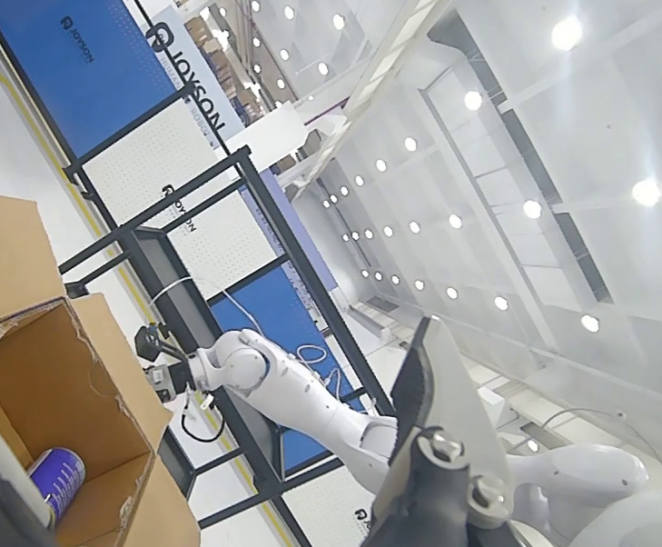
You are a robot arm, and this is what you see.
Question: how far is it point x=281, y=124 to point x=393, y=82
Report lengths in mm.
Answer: 1716 mm

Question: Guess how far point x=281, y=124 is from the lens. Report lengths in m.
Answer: 5.483 m

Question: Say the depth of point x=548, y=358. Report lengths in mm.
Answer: 6660 mm

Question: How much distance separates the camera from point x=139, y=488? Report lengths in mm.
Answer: 412 mm

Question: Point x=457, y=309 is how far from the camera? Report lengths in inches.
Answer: 293.7 in

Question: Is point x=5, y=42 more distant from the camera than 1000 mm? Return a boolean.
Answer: true

